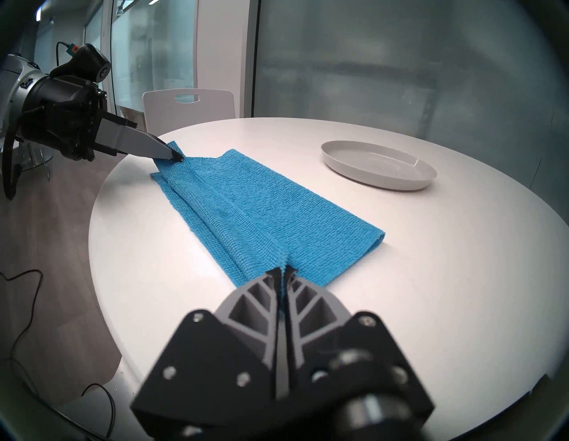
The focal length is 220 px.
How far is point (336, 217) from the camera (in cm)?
18.7
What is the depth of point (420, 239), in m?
0.192
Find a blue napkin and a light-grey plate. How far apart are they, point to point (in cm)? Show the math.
Blue napkin: pixel (257, 221), depth ≈ 18.6 cm
Light-grey plate: pixel (378, 166), depth ≈ 35.7 cm
Difference across the image ≈ 20.5 cm
Depth difference = 35.7 - 18.6 = 17.1 cm
Total distance = sqrt(difference across the image^2 + depth difference^2) = sqrt(20.5^2 + 17.1^2) = 26.7 cm
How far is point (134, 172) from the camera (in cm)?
25.2
